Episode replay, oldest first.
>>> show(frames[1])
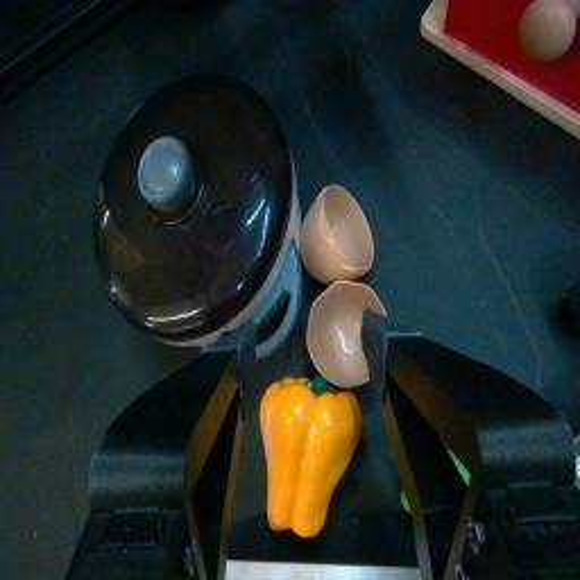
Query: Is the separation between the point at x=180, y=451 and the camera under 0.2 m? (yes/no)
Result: yes
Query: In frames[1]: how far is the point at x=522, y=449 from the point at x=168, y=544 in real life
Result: 0.07 m
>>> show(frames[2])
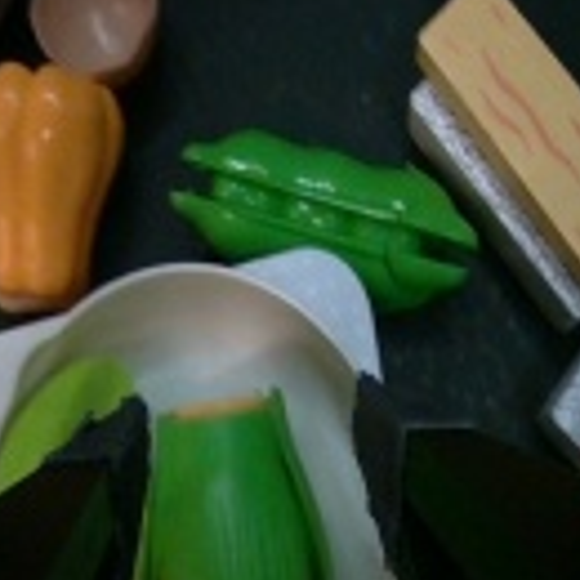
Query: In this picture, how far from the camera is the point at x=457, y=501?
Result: 0.10 m
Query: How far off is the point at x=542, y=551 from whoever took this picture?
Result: 0.08 m
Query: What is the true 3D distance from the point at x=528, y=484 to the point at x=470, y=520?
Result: 0.01 m
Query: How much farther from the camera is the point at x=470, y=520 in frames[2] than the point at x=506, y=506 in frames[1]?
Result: 0.03 m
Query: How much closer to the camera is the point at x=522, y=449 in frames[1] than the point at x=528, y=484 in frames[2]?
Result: 0.03 m
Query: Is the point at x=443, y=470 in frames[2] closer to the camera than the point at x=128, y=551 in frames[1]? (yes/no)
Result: no
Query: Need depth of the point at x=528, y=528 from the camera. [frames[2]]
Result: 0.09 m
